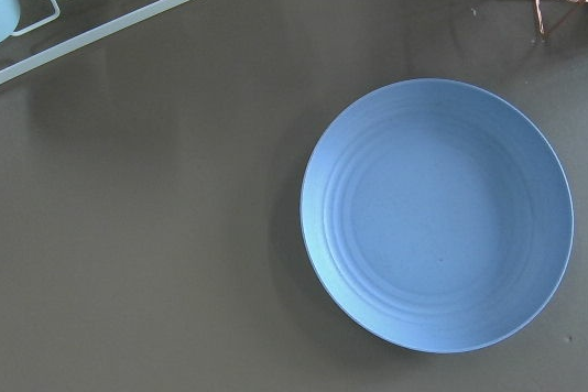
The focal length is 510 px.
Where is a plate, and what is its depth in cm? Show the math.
Pixel: (439, 215)
Edges: (300, 216), (574, 216)
Size in the image = 574 - 300 = 274 px
Real size ≈ 22.8 cm
Distance from the camera = focal length * real size / size in the image = 510 * 22.8 / 274 = 42.4 cm
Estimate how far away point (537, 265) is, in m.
0.426
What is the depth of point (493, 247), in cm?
43.8
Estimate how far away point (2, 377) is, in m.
0.396
